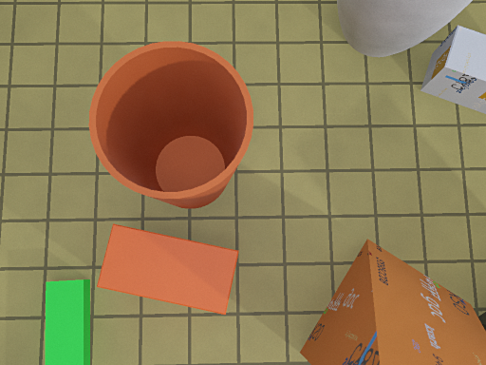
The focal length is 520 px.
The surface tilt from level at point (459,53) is 0°.
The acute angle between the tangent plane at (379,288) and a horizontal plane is 65°.
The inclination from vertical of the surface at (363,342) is 0°.
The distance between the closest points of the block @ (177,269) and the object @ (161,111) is 17 millimetres.
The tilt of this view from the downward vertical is 11°.
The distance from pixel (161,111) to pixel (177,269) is 89 millimetres.
